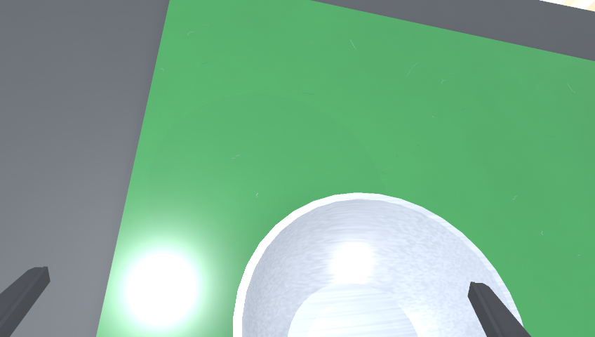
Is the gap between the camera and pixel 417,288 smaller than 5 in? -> no
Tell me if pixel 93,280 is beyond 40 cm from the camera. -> no
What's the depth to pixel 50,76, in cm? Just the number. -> 26
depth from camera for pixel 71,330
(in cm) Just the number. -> 20
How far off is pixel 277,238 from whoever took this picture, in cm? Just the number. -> 20
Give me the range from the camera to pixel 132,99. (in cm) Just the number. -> 26
